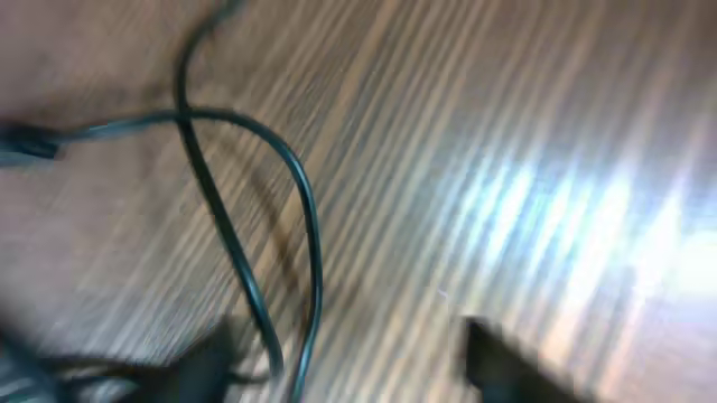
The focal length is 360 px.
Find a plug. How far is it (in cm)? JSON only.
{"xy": [28, 141], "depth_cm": 10.5}
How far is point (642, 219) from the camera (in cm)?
14.7
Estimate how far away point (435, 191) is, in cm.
13.0
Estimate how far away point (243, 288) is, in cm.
11.6
